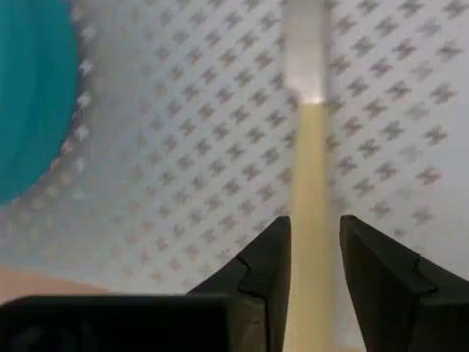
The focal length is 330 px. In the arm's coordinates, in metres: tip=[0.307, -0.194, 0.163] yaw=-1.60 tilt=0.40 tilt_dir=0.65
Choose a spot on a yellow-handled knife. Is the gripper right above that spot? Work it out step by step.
Yellow-handled knife: at (308, 162)
Going straight down, the gripper lands at: (325, 215)
Offset right in the image ≈ -0.007 m
Offset up in the image ≈ 0.022 m
Image right, in the arm's axes = (cos(yaw), sin(yaw)) = (cos(-1.60), sin(-1.60)) = (-0.029, -1.000)
Image up, in the arm's axes = (-sin(yaw), cos(yaw)) = (1.000, -0.029)
Move = offset right × image right + offset up × image up = -0.007 × (-0.029, -1.000) + 0.022 × (1.000, -0.029) = (0.022, 0.006) m
Goal = tip + move = (0.307, -0.194) + (0.022, 0.006) = (0.329, -0.188) m
Length of the move = √(0.022² + 0.006²) = 0.023 m
Lined up (within 0.02 m)? 0.023 ≥ 0.02, so no
